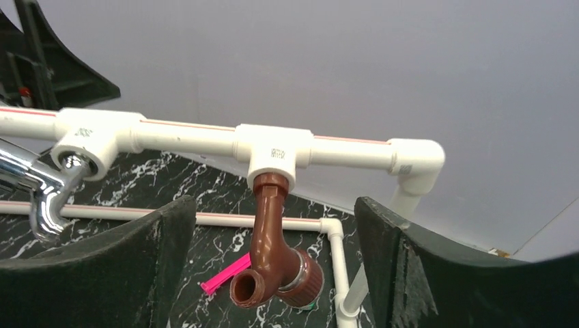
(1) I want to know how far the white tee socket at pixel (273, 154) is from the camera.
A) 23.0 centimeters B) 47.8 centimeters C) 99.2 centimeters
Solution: A
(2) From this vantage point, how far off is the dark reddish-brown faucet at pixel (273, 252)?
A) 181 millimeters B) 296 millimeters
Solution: A
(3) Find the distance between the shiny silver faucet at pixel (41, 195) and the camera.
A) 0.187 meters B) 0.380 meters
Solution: A
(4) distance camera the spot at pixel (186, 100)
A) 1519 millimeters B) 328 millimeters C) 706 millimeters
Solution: C
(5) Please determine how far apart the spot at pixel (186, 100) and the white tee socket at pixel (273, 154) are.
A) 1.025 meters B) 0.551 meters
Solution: B
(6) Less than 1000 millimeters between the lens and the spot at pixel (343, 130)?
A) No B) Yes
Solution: B
